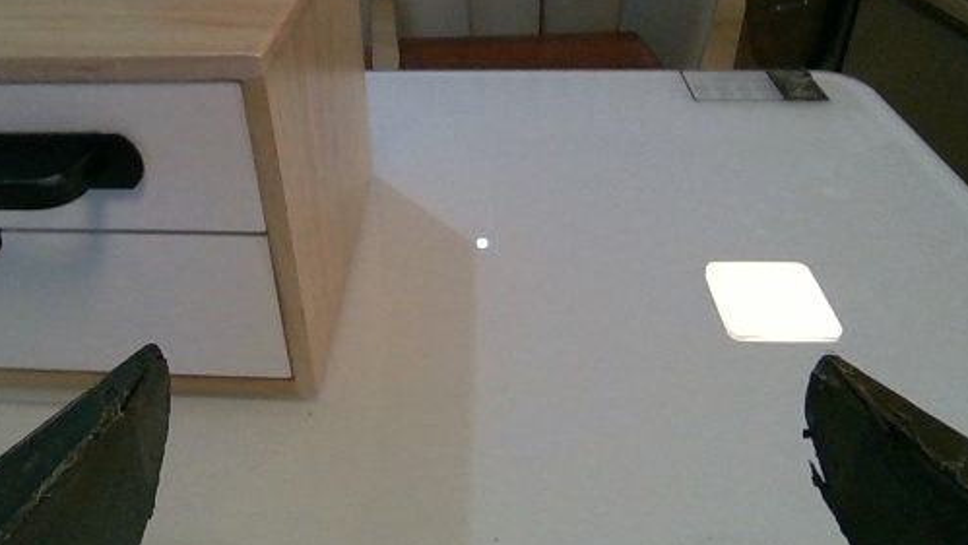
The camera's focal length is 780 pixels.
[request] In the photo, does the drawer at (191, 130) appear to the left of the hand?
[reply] yes
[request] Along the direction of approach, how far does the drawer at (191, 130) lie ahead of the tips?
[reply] 0.242 m
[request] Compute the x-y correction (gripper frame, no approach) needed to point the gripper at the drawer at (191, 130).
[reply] 0.113 m to the left and 0.076 m down
